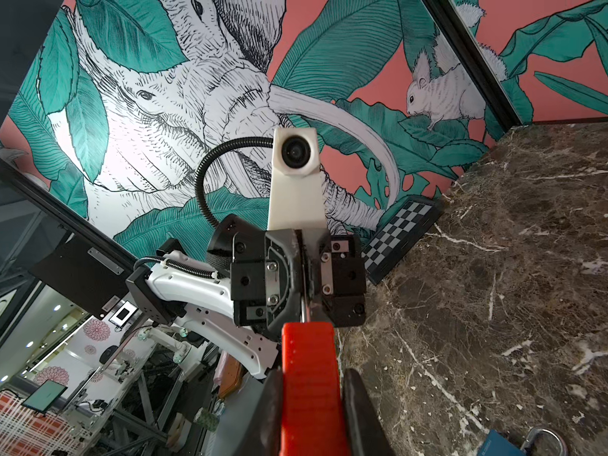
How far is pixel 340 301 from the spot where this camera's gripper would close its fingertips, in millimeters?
102

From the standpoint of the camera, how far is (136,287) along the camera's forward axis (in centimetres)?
38.3

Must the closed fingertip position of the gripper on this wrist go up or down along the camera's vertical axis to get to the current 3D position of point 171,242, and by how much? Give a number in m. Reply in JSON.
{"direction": "up", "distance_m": 0.029}

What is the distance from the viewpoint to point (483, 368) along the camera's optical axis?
347 mm

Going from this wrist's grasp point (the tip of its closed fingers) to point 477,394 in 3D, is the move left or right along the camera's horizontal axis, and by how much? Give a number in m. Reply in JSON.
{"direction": "right", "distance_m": 0.233}

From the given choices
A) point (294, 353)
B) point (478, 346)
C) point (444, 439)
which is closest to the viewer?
point (294, 353)

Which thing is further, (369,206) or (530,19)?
(369,206)

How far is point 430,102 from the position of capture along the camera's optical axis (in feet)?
2.243

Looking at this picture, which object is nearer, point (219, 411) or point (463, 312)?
point (219, 411)

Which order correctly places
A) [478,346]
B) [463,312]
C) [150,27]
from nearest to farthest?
[478,346] → [463,312] → [150,27]

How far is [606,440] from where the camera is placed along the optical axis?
228 mm

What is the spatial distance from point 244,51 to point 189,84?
0.502 ft

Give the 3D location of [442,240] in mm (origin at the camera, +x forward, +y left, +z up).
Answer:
(580, -320, -28)

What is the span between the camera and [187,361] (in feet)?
4.199

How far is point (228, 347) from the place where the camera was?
466mm

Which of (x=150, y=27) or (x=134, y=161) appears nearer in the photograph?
(x=150, y=27)

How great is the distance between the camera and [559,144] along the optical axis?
1.653 ft

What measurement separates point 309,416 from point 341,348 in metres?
0.572

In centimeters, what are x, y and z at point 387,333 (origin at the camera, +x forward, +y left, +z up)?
(52.5, -17.4, -20.7)

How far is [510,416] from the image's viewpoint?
292 mm

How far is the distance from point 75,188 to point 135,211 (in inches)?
6.13

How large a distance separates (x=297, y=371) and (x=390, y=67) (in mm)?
747

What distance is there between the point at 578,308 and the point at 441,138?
51.8 cm

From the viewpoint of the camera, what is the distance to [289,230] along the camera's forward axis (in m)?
0.170

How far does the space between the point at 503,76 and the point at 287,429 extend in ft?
2.734

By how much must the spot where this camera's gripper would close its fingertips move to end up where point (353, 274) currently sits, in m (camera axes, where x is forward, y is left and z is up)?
(0.113, -0.039, 0.018)

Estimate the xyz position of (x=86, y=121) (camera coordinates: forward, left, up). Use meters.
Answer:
(0.661, 0.543, 0.250)
